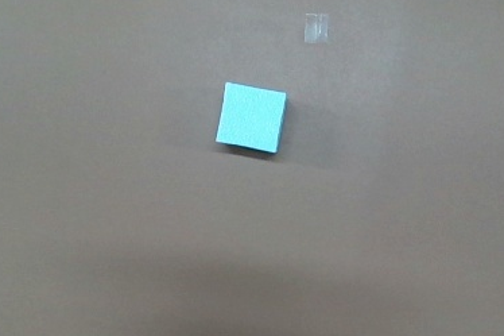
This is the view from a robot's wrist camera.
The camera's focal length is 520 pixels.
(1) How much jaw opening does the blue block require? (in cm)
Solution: 6.3 cm.
